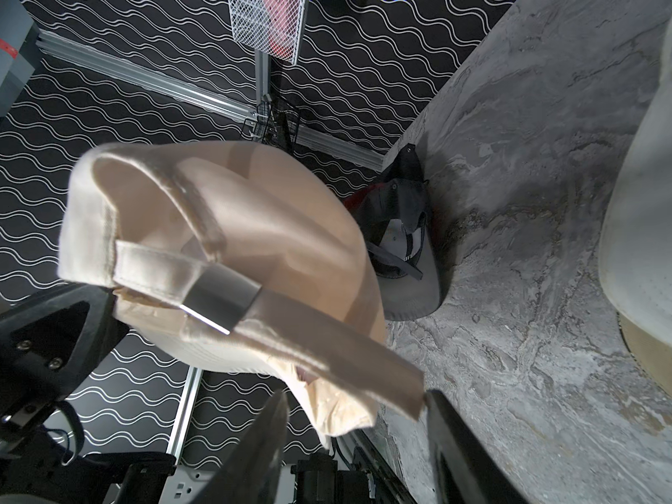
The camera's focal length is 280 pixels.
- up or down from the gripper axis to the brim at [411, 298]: Down.
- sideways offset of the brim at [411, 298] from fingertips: Right by 3 inches.
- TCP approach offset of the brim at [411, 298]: 13 inches.
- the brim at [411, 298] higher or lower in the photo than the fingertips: Higher.
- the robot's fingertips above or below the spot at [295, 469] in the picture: Above.
